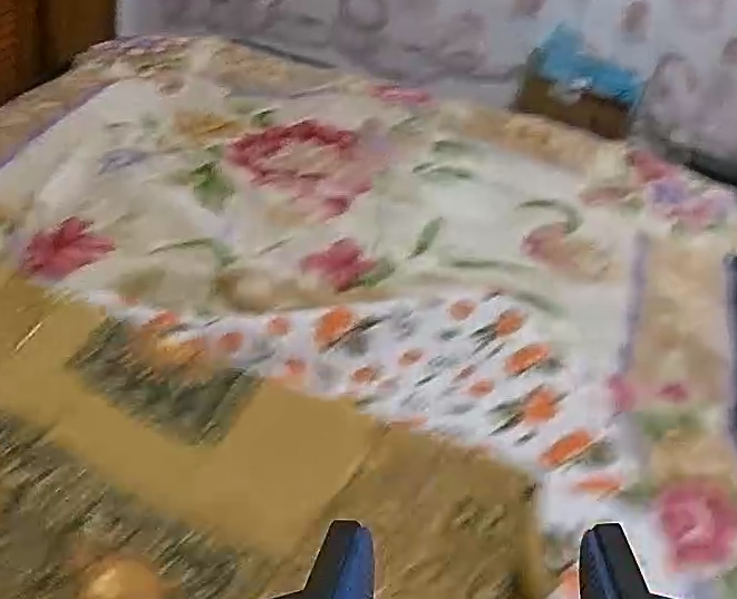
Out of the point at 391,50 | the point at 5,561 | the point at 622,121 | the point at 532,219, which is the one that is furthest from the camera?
the point at 391,50

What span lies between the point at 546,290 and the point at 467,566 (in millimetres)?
663

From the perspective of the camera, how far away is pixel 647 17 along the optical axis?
1673 millimetres

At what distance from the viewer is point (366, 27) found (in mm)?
1946

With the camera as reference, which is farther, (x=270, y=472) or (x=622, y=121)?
(x=622, y=121)

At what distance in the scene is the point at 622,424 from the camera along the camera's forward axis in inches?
30.04

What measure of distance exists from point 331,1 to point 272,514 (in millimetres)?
1871

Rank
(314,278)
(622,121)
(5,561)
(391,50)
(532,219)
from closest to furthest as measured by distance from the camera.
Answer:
(5,561) < (314,278) < (532,219) < (622,121) < (391,50)

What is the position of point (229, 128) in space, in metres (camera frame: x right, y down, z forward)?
(-0.257, -0.310, 1.221)

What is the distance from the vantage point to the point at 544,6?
5.768ft

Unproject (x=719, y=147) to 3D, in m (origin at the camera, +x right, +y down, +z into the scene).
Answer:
(0.988, -0.460, 1.783)

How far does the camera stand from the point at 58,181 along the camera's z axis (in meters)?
1.026

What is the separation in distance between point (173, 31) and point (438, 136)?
128.2 cm

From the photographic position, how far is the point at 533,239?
3.446 feet

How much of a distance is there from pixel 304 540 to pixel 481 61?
70.96 inches

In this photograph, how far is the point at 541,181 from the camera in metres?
1.206

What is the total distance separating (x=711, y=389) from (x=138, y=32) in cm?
204.0

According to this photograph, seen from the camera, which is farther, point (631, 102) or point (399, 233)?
point (631, 102)

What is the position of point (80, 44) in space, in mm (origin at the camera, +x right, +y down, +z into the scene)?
(-632, -554, 1338)

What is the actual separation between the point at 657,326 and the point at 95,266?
0.778 m

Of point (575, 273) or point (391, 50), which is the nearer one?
point (575, 273)

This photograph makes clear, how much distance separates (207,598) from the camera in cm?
30.2

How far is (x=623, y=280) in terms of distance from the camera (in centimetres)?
100.1
